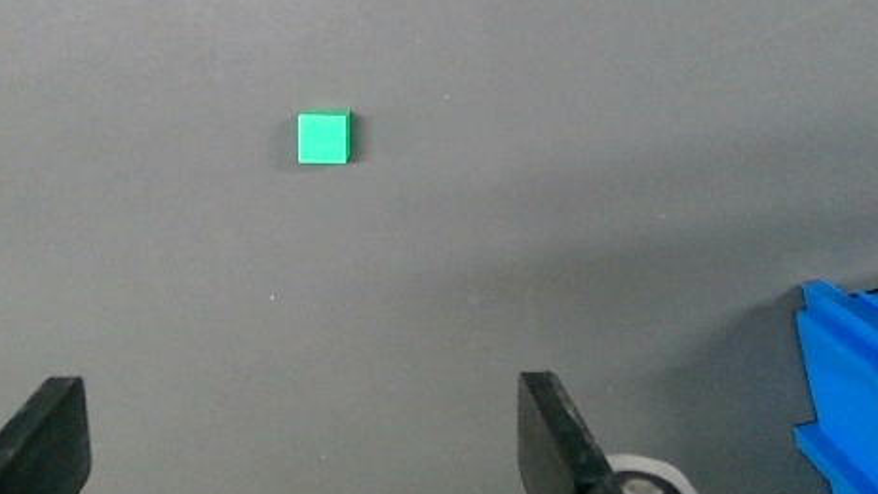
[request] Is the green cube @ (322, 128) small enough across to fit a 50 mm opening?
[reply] Yes
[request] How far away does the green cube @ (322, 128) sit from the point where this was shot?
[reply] 0.548 m
